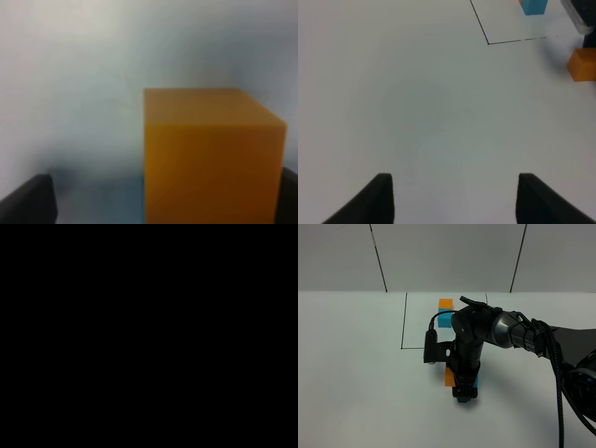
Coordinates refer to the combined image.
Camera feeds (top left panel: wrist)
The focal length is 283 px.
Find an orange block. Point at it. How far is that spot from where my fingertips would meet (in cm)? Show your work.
Where the fingertips would meet: at (155, 183), depth ≈ 12.0 cm
Orange block: at (210, 154), depth ≈ 8.6 cm
Forward = object depth − fingertip depth = 8.6 − 12.0 = -3.4 cm
Right of the fingertips ≈ 1.6 cm
Down from the fingertips ≈ -1.7 cm
Total distance = √(forward² + right² + down²) = √((-3.4)² + 1.6² + (-1.7)²) = 4.1 cm
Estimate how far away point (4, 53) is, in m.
0.107
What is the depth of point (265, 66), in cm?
11.8
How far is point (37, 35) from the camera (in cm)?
10.7
